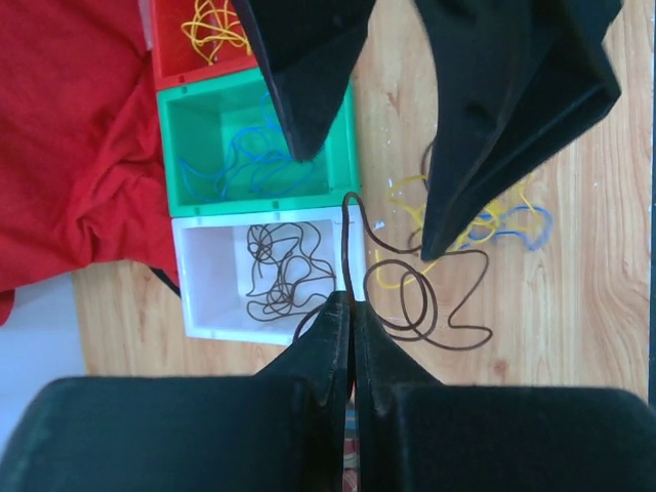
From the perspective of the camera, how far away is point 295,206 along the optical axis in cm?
37.9

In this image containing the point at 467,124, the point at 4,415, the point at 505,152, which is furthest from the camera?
the point at 4,415

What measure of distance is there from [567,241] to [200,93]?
347 millimetres

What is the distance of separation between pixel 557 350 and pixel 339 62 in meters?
0.32

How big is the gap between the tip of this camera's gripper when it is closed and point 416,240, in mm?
277

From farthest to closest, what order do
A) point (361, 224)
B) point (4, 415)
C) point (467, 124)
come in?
point (4, 415)
point (361, 224)
point (467, 124)

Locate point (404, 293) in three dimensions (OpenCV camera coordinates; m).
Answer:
(0.075, 0.046, 0.426)

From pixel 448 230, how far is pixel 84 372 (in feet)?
2.26

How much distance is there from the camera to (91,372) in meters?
0.66

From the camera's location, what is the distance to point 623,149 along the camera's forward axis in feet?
1.07

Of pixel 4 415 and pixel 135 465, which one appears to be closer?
pixel 135 465

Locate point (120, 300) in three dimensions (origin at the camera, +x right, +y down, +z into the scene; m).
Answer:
(-0.280, 0.075, 0.614)

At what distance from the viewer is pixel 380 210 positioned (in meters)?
0.43

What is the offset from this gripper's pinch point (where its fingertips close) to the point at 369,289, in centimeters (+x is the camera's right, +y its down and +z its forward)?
(3.4, 2.4, 29.4)

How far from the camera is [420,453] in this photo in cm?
3.1

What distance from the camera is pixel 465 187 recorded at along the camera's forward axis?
0.12 metres

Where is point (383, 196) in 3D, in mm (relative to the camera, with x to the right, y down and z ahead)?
(54, -48, 423)

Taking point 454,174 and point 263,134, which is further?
point 263,134

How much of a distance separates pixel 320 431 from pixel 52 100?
20.42 inches

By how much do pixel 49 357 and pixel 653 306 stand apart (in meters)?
0.72

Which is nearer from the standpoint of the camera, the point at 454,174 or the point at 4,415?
the point at 454,174

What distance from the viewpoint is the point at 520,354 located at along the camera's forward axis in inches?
15.09

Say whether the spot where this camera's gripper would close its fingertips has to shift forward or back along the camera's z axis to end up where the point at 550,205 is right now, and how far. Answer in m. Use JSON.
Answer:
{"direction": "forward", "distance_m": 0.208}

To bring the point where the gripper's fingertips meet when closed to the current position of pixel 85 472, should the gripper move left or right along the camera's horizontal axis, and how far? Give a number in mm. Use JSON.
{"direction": "left", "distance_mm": 25}

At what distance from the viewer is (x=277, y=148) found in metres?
0.47

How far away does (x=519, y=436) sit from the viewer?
0.03 m

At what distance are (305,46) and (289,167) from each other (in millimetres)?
305
